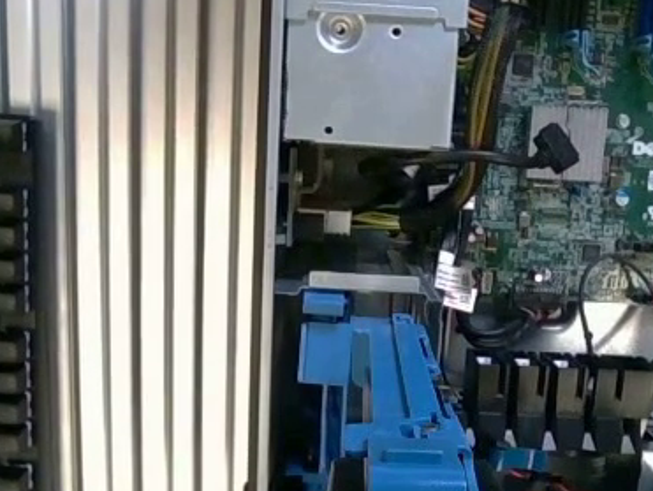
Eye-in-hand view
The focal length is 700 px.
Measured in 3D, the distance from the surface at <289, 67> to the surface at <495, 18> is 11.8 cm.
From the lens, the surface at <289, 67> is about 26.0 cm away.
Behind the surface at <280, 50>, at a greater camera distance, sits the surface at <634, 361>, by 10.8 cm.
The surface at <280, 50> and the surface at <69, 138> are 22.9 cm apart.
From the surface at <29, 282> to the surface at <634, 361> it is 35.4 cm.
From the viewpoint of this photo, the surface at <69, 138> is 43.7 cm away.
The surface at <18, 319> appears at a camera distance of 42.6 cm.
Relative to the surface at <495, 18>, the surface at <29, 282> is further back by 10.2 cm.
